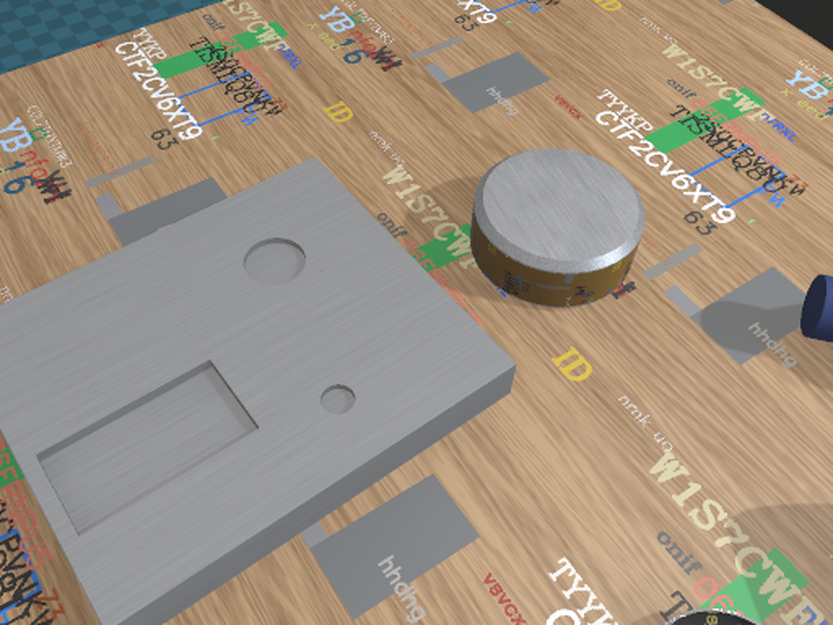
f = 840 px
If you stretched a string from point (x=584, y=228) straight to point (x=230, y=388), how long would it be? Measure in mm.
182

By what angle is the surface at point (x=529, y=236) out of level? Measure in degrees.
0

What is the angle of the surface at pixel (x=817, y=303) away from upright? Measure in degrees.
0

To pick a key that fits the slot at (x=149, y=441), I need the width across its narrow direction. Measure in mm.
42

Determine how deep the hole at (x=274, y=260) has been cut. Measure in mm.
4

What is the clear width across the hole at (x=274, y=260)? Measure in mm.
30

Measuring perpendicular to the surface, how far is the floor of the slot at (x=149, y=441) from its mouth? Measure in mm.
6

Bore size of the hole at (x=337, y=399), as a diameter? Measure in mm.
15

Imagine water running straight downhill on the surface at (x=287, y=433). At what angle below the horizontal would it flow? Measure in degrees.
0

